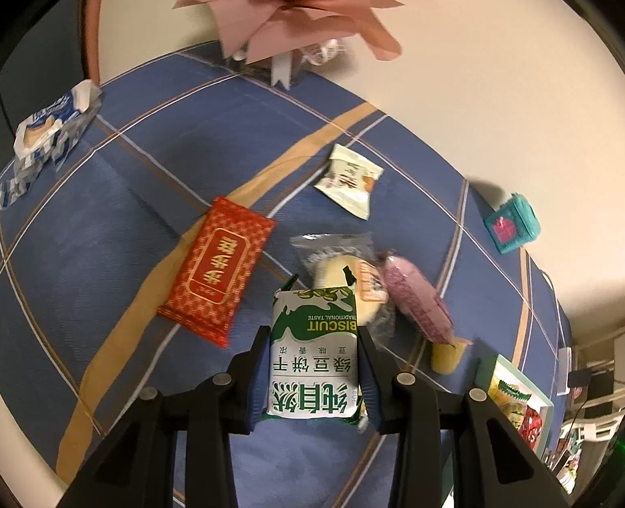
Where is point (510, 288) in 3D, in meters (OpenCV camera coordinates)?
(0.330, 0.052, 0.313)

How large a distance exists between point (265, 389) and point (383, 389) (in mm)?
47

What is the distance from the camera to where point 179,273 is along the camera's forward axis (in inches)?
6.71

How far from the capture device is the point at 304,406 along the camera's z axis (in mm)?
90

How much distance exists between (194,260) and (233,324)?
5.8 cm

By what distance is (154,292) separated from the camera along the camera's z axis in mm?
164

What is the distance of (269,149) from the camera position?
26.2 cm

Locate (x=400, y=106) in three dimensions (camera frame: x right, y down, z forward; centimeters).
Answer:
(16.0, -27.3, 37.7)

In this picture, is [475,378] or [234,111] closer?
[475,378]

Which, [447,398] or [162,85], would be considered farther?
[162,85]

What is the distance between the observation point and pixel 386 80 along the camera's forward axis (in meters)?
0.353

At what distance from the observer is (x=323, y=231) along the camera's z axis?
236mm

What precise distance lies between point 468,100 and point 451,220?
225mm

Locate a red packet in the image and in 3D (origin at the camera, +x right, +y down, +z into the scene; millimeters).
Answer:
[217, 271], at (-73, 13, 180)

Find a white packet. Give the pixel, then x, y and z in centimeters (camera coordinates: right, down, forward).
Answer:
[348,182], at (3.8, -7.5, 25.1)

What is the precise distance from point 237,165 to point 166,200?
82 mm

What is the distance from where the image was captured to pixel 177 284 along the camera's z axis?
0.165 meters

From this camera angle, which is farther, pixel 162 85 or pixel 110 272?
pixel 162 85

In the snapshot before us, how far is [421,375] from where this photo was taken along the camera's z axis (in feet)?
0.674
